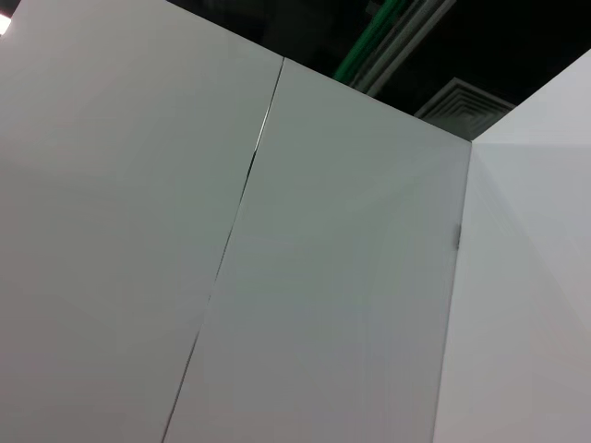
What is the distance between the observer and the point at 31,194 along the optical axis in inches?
28.11

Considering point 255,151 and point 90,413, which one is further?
point 255,151

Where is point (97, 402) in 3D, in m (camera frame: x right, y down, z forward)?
(-0.248, 0.219, 0.686)

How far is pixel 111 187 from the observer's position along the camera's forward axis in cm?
75.2

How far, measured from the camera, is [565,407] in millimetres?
630

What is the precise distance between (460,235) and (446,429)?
1.030 feet

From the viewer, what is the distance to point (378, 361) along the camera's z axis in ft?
2.71

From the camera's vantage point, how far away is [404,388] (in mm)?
832

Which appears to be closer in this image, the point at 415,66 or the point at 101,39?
the point at 101,39

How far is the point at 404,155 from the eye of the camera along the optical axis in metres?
0.95

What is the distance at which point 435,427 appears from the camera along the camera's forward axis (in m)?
0.84

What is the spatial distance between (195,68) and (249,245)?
11.09 inches

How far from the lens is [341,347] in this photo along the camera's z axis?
811 millimetres

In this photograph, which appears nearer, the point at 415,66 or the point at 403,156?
the point at 403,156

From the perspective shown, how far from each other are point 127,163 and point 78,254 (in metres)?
0.14

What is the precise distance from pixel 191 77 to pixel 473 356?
58.7cm

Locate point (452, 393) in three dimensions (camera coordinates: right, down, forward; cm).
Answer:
(22.3, 25.4, 83.7)

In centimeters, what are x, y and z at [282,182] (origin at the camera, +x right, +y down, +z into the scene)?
(-3.0, -6.2, 84.7)

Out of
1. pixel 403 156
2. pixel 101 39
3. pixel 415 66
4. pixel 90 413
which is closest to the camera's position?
pixel 90 413

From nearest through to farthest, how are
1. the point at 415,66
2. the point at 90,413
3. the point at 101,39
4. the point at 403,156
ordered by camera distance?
the point at 90,413, the point at 101,39, the point at 403,156, the point at 415,66

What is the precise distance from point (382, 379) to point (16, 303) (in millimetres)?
502

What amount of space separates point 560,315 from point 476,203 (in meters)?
0.30

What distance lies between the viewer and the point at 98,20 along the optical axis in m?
0.81
